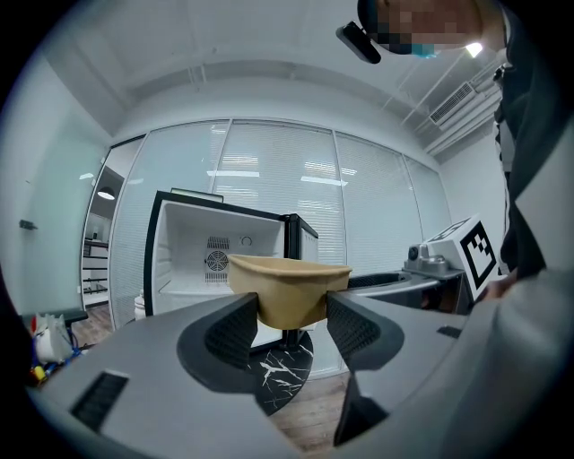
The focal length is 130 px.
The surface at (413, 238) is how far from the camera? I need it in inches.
46.1 inches
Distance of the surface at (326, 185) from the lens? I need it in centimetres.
110.9 centimetres
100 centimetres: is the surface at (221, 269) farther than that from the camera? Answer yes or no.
No
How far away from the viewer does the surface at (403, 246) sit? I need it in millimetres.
1127 millimetres
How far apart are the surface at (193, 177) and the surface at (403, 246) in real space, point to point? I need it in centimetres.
204.5 centimetres
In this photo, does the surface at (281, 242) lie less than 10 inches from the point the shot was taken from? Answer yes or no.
No
